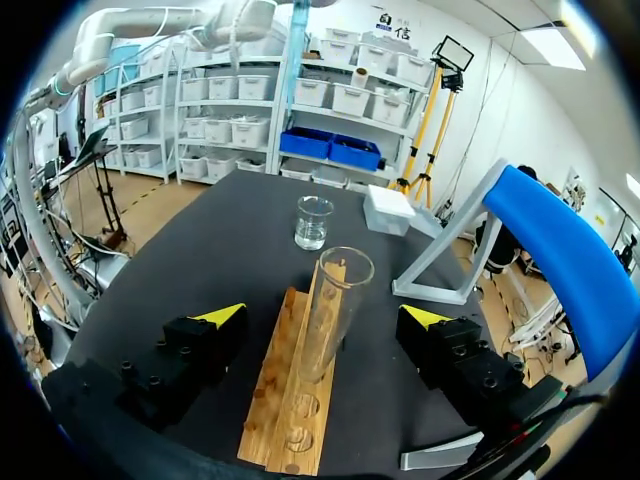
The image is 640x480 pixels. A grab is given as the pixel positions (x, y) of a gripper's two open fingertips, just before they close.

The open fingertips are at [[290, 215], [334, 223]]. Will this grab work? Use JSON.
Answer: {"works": true}

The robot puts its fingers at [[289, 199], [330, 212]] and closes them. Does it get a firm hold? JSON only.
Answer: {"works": false, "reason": "slips"}

